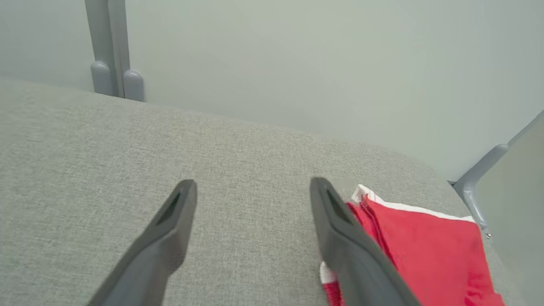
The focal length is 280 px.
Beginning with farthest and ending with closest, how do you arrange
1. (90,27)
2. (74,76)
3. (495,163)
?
1. (495,163)
2. (74,76)
3. (90,27)

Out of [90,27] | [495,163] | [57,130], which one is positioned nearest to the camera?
[57,130]

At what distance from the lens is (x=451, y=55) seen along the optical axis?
1.982ft

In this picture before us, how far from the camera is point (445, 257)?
0.217 metres

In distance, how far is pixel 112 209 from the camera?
19.9 centimetres

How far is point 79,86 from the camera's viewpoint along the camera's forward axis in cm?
59.4

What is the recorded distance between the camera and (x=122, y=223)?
0.638ft

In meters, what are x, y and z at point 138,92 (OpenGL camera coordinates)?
(-0.296, 0.136, -0.606)

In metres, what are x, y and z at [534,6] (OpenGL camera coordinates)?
(0.474, 0.266, -0.545)

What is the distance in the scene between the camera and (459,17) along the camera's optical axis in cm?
55.2

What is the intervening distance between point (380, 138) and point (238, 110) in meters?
0.362

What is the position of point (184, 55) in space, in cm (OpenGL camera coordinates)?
(-17.6, 19.6, -55.9)

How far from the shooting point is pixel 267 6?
0.511 meters

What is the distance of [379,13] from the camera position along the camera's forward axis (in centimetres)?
53.7

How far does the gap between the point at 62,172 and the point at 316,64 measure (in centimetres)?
50.3

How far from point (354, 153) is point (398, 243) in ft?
0.601

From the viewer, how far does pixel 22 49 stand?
527 millimetres

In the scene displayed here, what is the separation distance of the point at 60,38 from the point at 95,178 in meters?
0.487

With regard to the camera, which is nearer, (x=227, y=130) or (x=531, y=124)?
(x=227, y=130)

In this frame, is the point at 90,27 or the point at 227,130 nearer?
the point at 227,130

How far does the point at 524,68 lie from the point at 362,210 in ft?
2.140

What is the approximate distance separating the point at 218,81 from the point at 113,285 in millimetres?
578

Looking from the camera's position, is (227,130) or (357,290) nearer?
(357,290)
